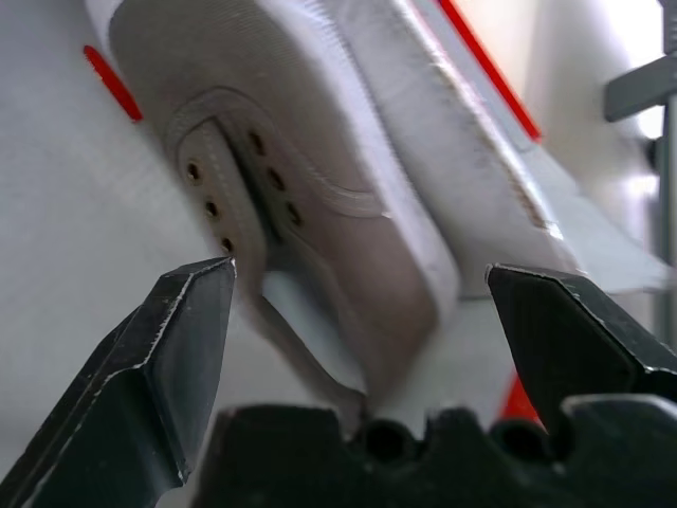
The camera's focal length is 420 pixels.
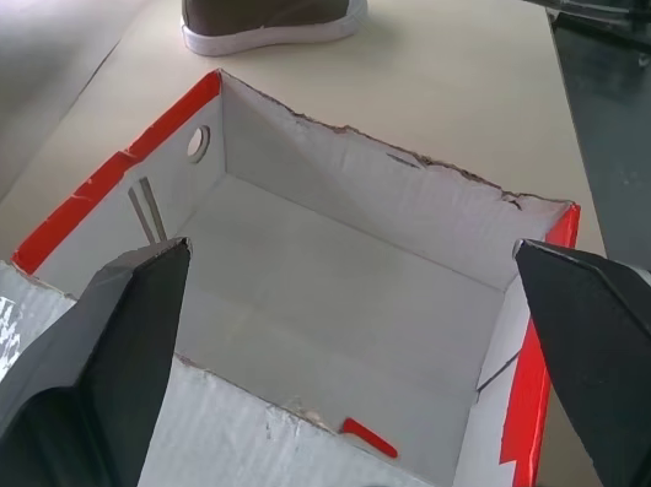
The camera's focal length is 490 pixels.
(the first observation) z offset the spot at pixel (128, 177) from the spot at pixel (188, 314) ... 6.0cm
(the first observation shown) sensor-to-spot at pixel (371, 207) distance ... 9.8cm
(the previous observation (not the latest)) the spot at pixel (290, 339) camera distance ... 14.4cm
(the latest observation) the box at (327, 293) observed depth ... 26.2cm
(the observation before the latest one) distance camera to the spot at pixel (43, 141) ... 12.2cm
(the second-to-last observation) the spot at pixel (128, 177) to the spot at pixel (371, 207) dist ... 8.3cm
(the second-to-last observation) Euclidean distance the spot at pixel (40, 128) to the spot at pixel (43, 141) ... 0.4cm
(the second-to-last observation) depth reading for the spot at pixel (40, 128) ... 12.2cm
